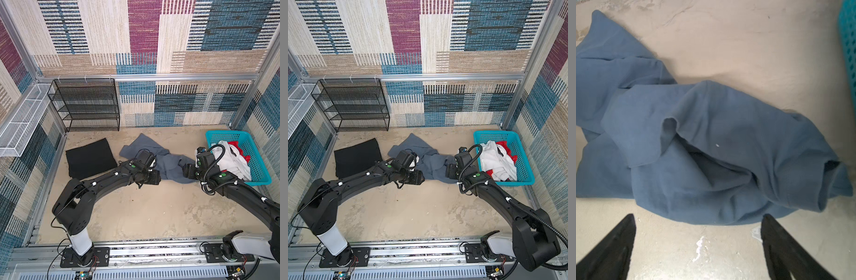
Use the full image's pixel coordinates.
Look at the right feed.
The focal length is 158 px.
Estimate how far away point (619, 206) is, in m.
0.235
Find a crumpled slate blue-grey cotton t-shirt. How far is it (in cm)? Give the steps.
Pixel: (695, 145)
Opposite edges: (654, 213), (720, 84)
Span in pixels = sqrt((720 - 654)^2 + (213 - 84)^2) = 145 px
Actual span: about 16.7 cm
Distance = focal length * actual span / span in pixels = 158 * 16.7 / 145 = 18.2 cm
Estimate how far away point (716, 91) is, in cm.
18.7
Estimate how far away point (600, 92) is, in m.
0.280
